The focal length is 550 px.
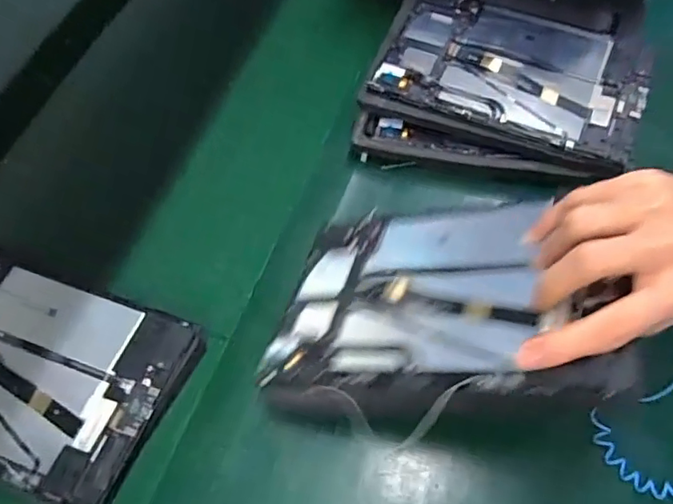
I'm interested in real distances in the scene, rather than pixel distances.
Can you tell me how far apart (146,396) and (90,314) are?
89 millimetres

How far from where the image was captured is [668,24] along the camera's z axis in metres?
0.801

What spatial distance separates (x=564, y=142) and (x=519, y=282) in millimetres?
196

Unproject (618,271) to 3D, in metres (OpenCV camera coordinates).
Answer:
(0.144, 0.010, 0.266)

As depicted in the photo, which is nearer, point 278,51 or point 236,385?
point 236,385

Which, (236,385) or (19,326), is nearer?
(236,385)

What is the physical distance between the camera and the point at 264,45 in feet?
1.999

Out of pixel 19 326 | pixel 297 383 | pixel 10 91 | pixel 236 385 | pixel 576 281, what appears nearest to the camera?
pixel 576 281

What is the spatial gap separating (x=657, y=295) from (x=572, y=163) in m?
0.232

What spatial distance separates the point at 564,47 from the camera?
525mm

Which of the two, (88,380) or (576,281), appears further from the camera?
(88,380)

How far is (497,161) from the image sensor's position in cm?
49.3

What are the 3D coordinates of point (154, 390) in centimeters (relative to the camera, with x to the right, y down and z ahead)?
(-13.4, 10.5, 42.3)

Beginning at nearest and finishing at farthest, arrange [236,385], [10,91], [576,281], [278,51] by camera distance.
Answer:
[576,281] → [236,385] → [278,51] → [10,91]

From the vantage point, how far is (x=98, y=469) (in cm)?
39.6

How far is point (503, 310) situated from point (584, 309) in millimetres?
48

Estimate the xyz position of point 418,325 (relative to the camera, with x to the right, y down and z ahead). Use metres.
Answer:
(0.055, 0.048, 0.351)

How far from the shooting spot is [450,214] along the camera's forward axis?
15.84 inches

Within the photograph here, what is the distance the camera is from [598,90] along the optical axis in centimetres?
49.3

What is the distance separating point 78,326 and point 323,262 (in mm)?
201

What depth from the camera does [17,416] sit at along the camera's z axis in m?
0.425

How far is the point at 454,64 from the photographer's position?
528 mm

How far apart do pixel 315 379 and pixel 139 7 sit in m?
0.590
